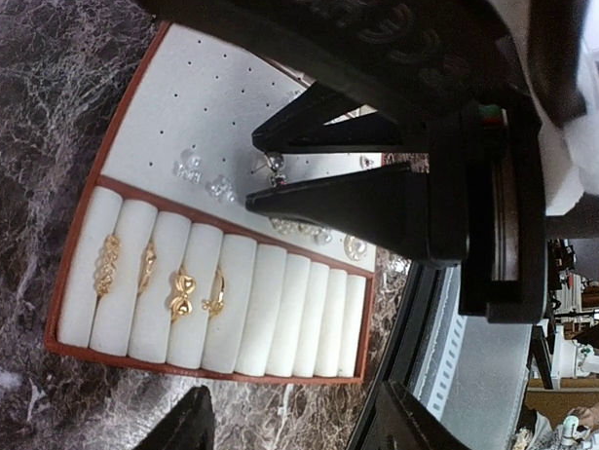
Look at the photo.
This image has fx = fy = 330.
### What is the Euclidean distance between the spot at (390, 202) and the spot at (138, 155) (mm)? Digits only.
89

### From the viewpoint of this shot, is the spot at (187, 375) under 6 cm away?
no

